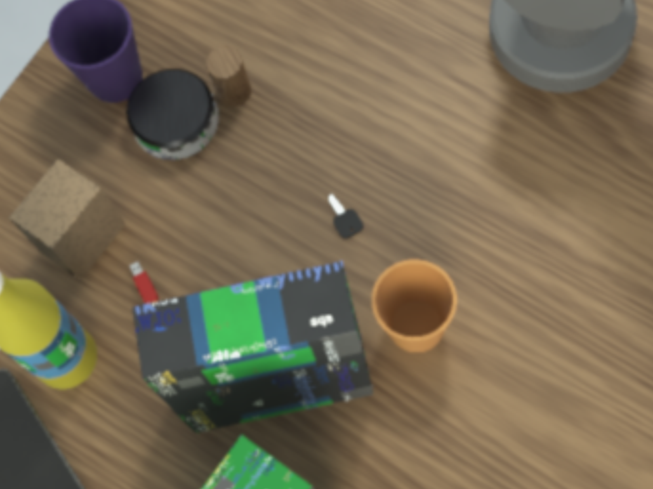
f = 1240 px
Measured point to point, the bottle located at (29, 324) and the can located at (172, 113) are 282 mm apart.
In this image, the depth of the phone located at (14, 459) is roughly 1108 mm.
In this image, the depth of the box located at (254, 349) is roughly 919 mm.
